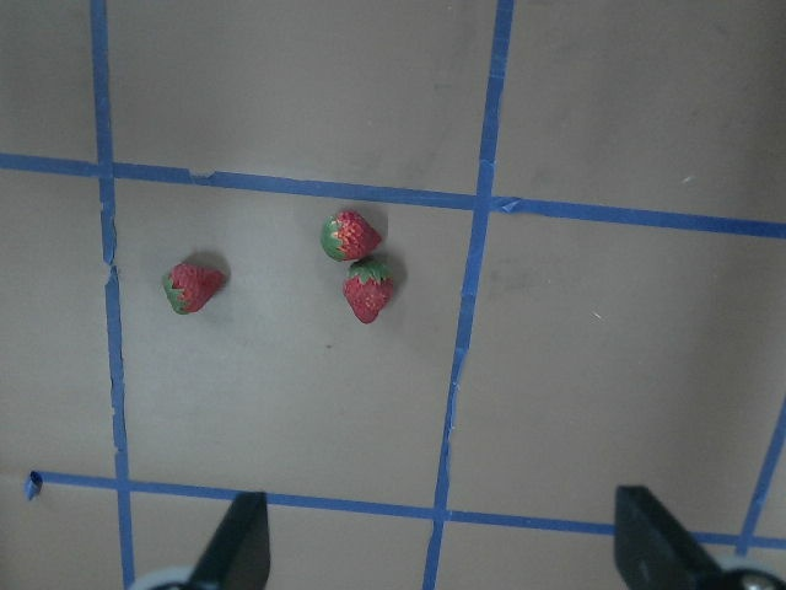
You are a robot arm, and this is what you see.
Relative to the end effector, the strawberry at (370,283) falls on the left.
To bring the jaws onto the strawberry at (370,283) vertically in the wrist view, the gripper should travel 1.8 inches up.
Ignoring sideways offset, the strawberry at (370,283) is ahead of the fingertips along the tool axis by 7.9 inches.
